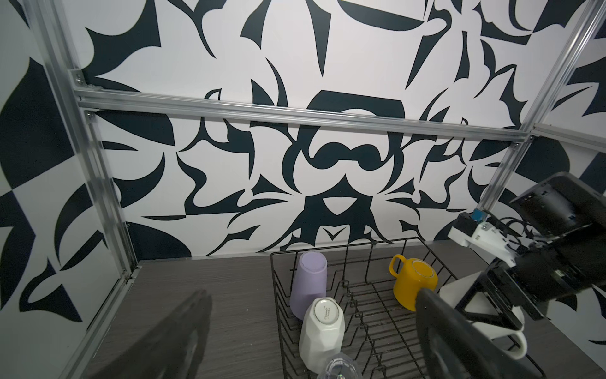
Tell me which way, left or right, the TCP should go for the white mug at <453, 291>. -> right
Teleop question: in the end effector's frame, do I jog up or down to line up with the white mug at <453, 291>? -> down
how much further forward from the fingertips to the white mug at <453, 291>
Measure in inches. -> 6.7
